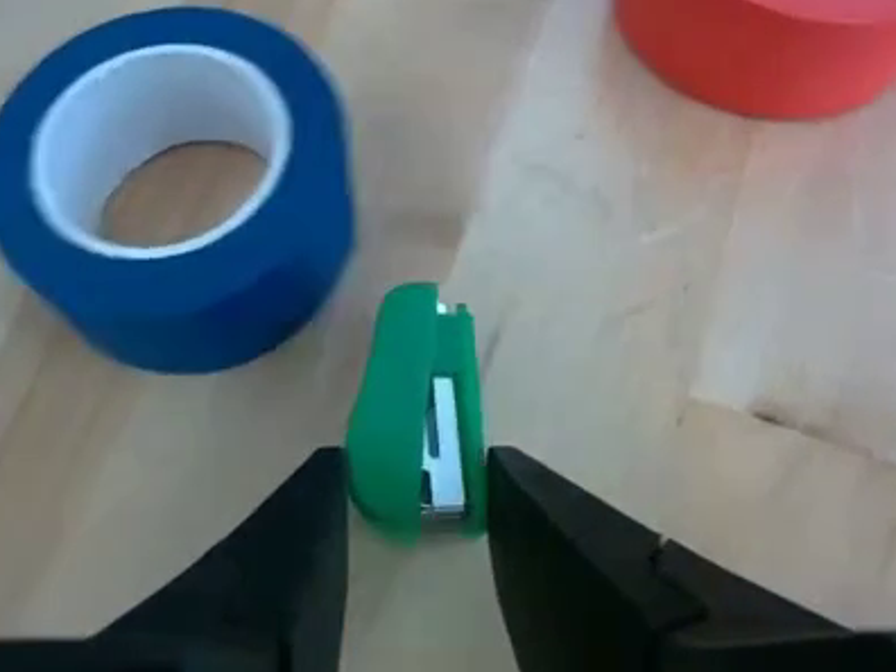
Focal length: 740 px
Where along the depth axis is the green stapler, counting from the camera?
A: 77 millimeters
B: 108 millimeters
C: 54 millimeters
B
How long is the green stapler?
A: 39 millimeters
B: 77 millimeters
A
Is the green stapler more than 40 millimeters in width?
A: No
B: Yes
A
